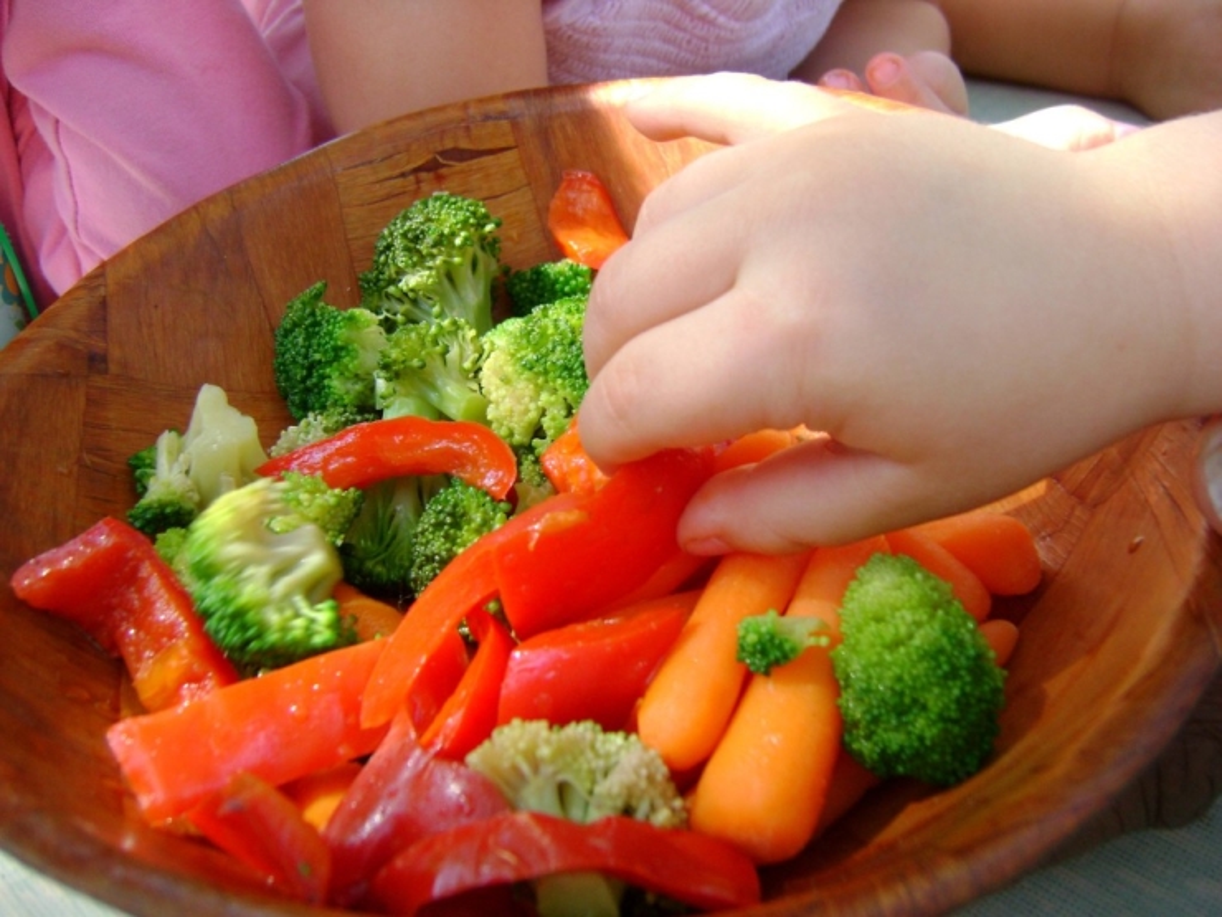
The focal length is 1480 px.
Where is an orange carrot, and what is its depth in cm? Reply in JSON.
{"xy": [781, 732], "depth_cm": 22.9}
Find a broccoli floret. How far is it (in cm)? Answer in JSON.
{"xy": [915, 676], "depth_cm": 22.5}
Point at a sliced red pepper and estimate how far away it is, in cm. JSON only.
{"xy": [545, 565], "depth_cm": 24.8}
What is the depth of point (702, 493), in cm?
25.1
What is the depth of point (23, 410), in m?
0.272
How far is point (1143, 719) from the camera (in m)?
0.202
